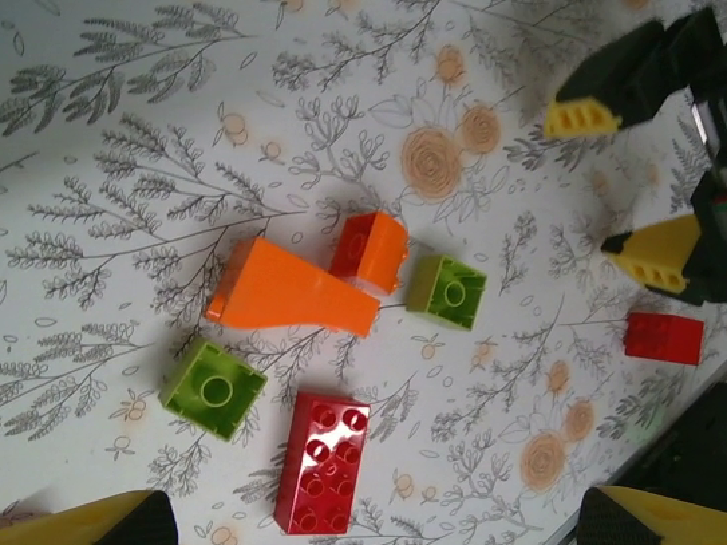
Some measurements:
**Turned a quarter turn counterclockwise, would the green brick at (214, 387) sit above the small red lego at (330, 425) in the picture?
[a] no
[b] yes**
a

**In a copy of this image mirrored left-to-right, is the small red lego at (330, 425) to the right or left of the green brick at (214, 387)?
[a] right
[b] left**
b

